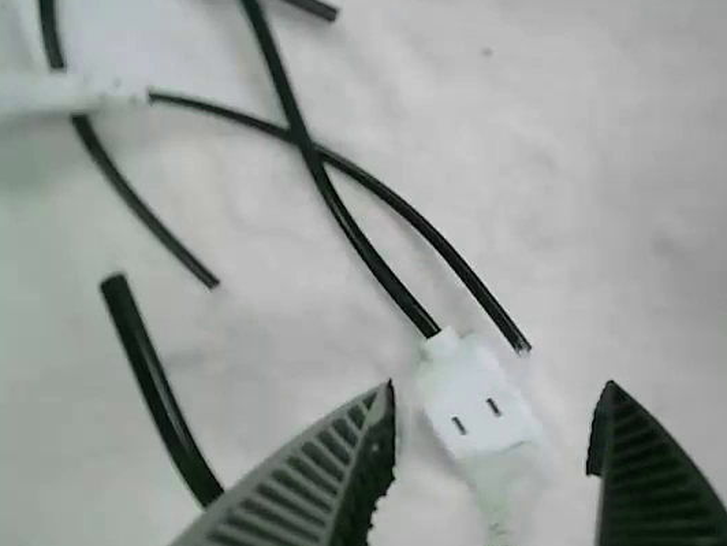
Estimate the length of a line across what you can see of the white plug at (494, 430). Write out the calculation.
Real span ≈ 2.8 cm
Endpoints: (448, 452), (531, 413)
Apparent span = sqrt((531 - 448)^2 + (452 - 413)^2) = 92 px
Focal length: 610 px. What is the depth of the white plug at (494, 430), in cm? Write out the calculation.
Distance = focal length * real span / apparent span = 610 * 2.8 / 92 = 18.6 cm
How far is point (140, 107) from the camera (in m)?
0.187
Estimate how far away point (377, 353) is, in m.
0.206
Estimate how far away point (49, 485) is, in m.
0.230
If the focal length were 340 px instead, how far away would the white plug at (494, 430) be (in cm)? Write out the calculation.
Distance = focal length * real span / apparent span = 340 * 2.8 / 92 = 10.3 cm
